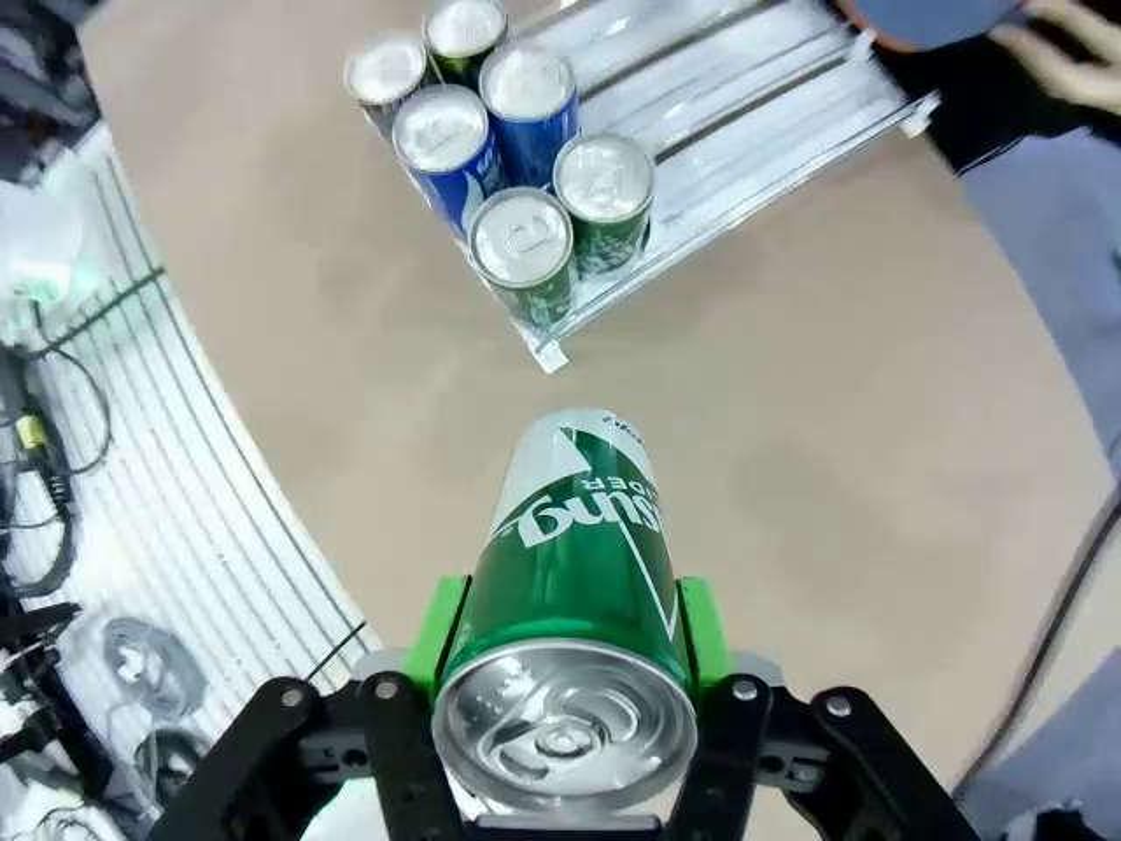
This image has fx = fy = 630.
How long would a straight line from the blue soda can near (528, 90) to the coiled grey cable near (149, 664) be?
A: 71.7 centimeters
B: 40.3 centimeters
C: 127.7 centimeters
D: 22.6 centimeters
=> A
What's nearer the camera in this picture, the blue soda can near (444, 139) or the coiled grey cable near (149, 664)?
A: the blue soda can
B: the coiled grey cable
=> A
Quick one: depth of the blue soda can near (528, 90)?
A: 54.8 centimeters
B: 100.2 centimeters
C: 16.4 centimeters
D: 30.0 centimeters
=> D
